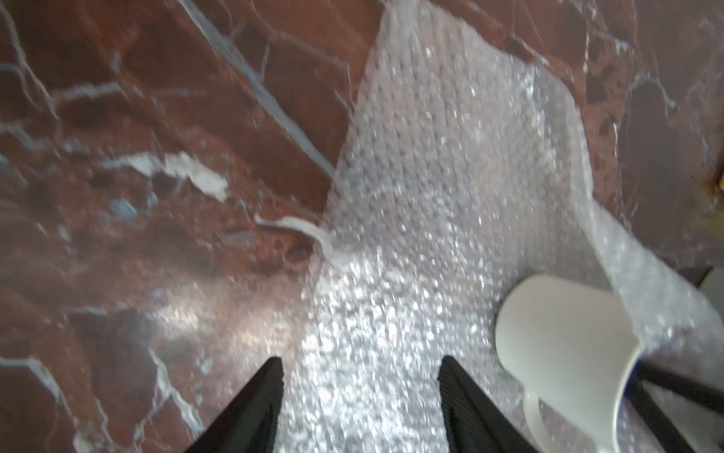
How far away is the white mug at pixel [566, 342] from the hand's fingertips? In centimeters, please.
15.1
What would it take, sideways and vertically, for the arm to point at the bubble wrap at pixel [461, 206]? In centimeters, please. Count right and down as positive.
7.4, -1.5
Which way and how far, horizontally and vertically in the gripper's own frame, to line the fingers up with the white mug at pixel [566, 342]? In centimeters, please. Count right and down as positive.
13.3, 4.8
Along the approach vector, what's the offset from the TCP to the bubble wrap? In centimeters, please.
10.9
